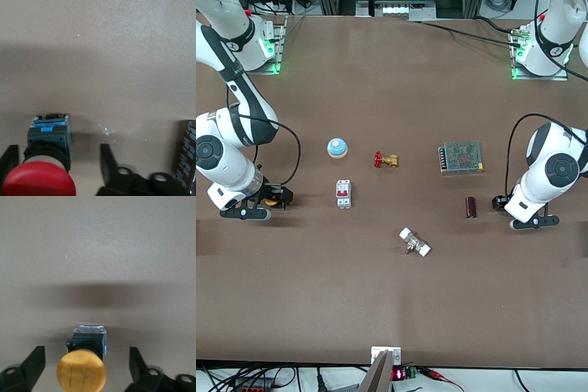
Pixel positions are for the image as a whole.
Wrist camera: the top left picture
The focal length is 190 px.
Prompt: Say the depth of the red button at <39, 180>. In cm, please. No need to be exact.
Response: From the viewpoint of this photo, the red button at <39, 180> is 9 cm away.

